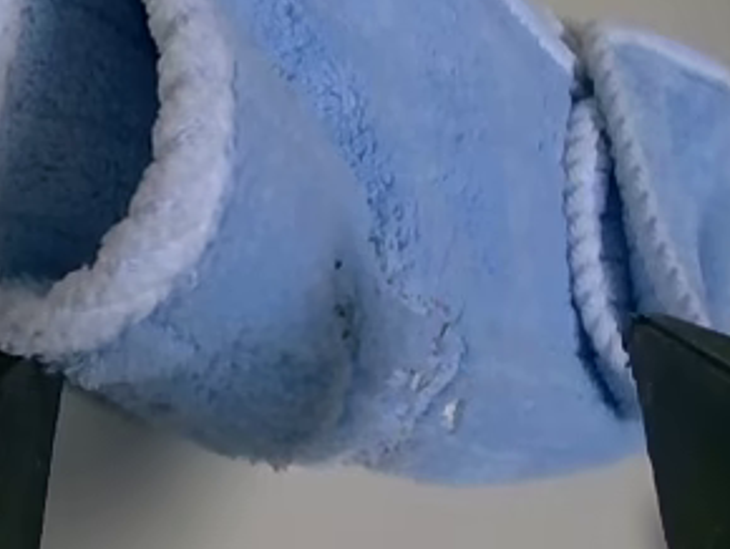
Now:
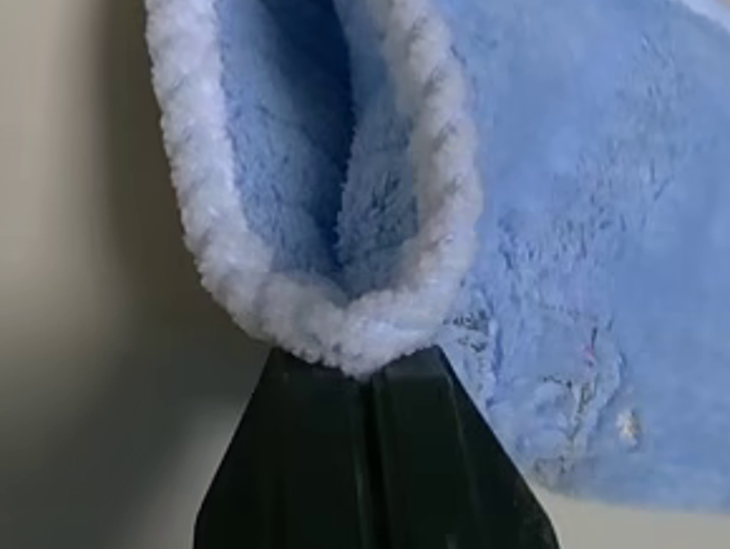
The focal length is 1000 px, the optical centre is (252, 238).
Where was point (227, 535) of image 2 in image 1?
on the gripper
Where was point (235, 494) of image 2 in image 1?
on the gripper
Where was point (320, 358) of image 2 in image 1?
on the gripper
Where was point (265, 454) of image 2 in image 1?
on the gripper
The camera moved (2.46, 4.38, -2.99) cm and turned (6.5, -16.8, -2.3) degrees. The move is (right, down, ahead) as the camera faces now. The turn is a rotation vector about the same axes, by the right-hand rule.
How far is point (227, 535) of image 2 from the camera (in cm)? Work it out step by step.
Match in image 1: it moves with the camera, so can't triangulate
Depth ≈ 8.3 cm
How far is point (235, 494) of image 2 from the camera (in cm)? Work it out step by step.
Match in image 1: it moves with the camera, so can't triangulate
Depth ≈ 8.7 cm
